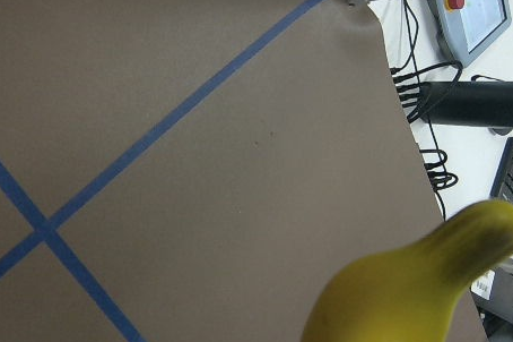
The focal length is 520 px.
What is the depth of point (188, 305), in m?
0.447
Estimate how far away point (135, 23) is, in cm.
40.0
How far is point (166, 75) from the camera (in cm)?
42.1
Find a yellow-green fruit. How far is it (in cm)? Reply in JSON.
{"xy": [376, 327], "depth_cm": 13.1}
